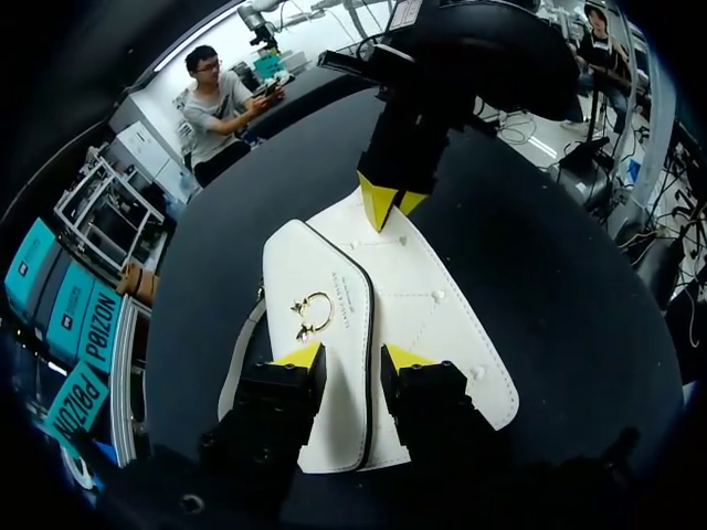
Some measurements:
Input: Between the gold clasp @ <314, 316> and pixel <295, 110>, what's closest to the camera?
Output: The gold clasp @ <314, 316>.
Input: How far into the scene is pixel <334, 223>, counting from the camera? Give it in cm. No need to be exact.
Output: Approx. 19 cm.
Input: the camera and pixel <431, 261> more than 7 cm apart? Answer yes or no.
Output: Yes.
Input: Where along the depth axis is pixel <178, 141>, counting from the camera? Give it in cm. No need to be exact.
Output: Approx. 329 cm.
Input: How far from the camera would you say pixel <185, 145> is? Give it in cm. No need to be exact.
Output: Approx. 342 cm.
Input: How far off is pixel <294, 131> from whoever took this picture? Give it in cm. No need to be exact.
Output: Approx. 51 cm.
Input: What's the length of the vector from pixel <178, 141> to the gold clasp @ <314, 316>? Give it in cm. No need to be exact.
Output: Approx. 535 cm.
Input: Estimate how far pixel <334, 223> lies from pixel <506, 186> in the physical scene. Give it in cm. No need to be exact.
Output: Approx. 18 cm.
